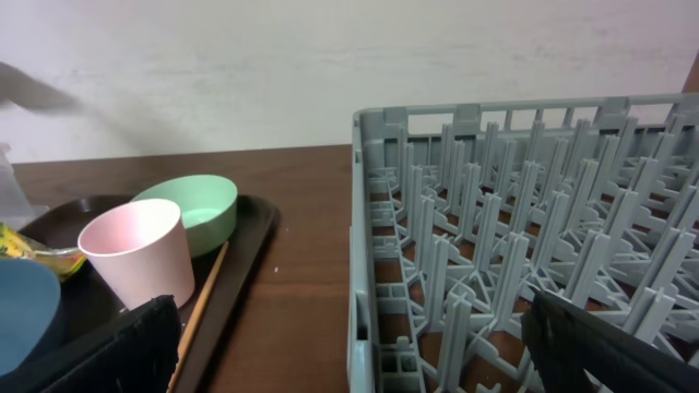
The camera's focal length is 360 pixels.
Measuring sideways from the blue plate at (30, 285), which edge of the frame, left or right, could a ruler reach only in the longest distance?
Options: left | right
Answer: right
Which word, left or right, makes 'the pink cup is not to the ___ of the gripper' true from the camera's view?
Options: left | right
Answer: right
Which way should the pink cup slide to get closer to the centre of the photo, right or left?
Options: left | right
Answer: right
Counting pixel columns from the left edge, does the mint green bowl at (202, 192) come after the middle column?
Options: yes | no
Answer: no
